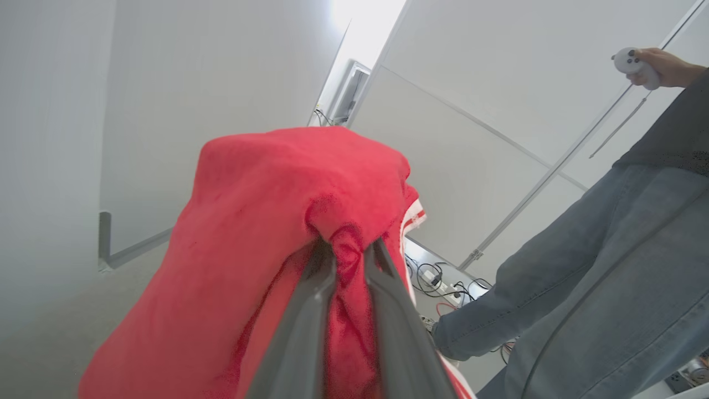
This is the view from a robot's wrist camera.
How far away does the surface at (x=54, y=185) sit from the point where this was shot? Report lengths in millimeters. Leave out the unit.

395

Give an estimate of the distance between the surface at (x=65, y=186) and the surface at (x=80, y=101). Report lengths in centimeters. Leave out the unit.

14.4

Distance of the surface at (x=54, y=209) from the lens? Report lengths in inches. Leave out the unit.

16.2

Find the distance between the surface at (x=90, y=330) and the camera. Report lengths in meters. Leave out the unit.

0.324

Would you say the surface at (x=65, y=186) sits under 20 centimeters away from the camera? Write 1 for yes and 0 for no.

0

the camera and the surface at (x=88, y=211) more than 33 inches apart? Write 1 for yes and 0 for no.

0

